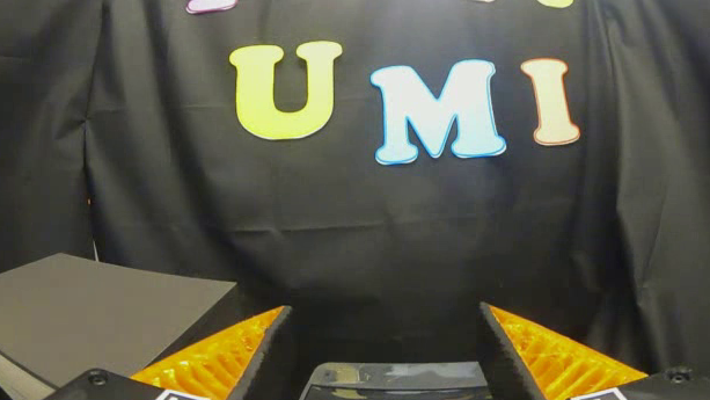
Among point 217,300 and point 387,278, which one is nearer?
point 217,300

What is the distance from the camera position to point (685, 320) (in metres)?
0.648

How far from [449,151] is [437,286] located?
1.453ft

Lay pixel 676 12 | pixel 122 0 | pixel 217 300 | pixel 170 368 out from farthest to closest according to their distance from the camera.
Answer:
pixel 122 0 → pixel 676 12 → pixel 217 300 → pixel 170 368

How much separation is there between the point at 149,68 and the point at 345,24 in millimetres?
627

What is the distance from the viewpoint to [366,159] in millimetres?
1039

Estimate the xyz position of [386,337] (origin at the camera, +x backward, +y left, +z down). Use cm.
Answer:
(-106.9, -8.4, 47.6)

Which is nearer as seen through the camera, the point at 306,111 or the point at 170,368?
the point at 170,368

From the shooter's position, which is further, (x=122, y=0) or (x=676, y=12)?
(x=122, y=0)

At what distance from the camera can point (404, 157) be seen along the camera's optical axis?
1.025 m

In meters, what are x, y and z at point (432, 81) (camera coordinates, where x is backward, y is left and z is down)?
(-1.004, -0.216, -0.381)

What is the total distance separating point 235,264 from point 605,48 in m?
1.401

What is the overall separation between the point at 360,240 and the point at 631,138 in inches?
33.53

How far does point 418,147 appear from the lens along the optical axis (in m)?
1.022

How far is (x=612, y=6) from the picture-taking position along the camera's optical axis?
903 millimetres

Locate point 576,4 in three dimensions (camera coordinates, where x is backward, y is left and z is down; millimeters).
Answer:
(-973, -752, -762)

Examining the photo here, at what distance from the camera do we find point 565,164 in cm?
100.9

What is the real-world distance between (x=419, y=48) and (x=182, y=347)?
1.017 meters

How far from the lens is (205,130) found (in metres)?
1.023

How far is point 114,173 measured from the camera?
96.9 cm

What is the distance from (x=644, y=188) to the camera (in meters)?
0.818

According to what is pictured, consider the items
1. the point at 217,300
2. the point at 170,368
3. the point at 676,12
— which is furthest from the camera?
the point at 676,12

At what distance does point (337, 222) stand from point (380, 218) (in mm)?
118
